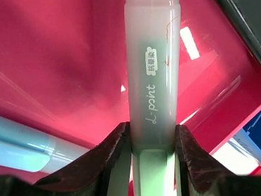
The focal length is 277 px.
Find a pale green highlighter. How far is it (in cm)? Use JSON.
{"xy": [152, 62], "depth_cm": 11.1}
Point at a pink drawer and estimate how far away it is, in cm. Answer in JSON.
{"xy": [50, 32], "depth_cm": 12.7}
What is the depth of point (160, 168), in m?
0.139
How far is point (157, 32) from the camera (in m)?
0.106
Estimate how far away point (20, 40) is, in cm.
12.2
